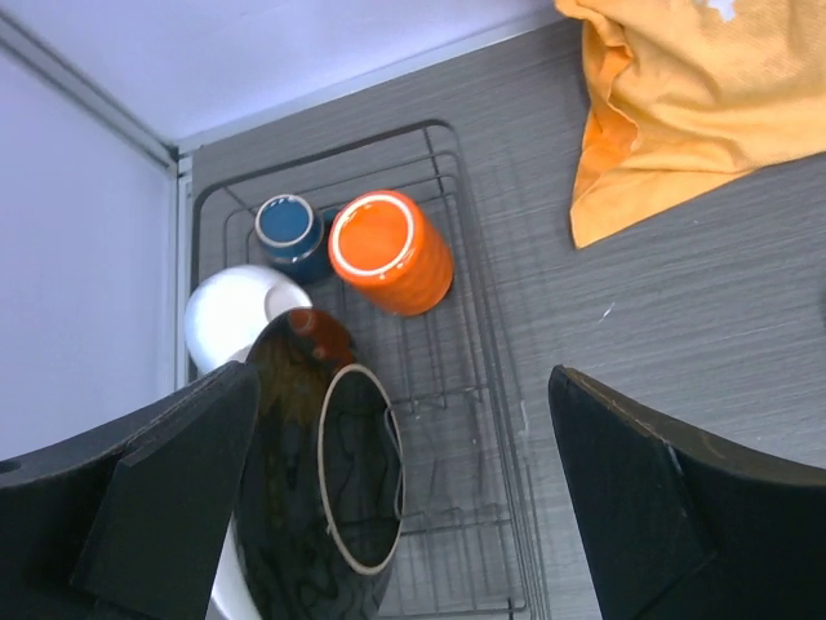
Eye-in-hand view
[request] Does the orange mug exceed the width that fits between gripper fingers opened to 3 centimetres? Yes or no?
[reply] Yes.
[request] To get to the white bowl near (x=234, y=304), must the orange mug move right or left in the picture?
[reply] Left.
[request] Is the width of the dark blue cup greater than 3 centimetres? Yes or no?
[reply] Yes.
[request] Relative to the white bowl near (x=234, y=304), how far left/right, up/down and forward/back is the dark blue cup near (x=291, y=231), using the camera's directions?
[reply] 3.8 centimetres to the right, 6.3 centimetres up, 3.2 centimetres forward.
